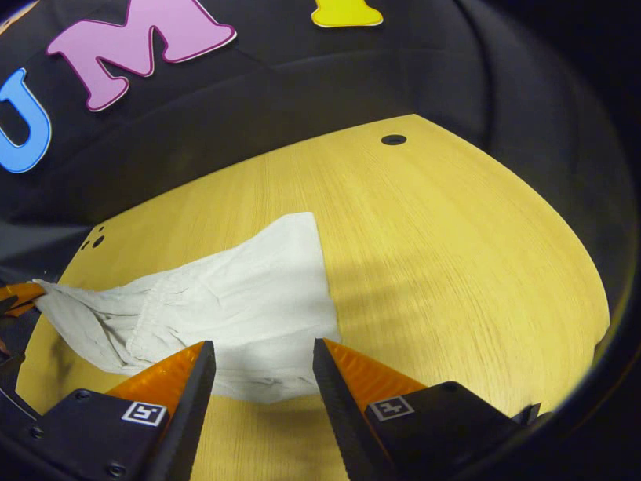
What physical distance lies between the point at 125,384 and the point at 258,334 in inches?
7.35

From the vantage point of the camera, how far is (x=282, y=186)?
0.477 metres

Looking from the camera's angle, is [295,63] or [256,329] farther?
[295,63]

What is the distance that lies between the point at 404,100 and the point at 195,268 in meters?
0.682

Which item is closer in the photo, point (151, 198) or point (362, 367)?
point (362, 367)

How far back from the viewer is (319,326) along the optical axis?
24.7 centimetres

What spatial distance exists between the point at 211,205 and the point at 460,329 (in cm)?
50.7

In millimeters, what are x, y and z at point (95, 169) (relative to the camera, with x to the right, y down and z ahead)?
(-562, -213, 426)

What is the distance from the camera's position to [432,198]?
0.353m

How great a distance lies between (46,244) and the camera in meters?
0.496

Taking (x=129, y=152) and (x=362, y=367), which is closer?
(x=362, y=367)

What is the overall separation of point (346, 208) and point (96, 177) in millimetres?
637

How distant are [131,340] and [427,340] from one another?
1.221 feet

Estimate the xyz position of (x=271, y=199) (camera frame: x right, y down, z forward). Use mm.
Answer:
(-90, -86, 454)

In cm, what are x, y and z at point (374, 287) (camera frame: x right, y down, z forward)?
(6.2, 5.9, 27.4)

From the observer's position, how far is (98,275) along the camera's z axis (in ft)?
1.393

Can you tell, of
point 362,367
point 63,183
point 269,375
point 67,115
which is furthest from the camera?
point 63,183

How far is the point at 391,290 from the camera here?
10.46 inches

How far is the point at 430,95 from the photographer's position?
1.773 ft

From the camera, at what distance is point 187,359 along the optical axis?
0.107m

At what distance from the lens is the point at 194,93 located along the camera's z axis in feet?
1.289

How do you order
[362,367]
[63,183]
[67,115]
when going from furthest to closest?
[63,183] → [67,115] → [362,367]

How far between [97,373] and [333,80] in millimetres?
798
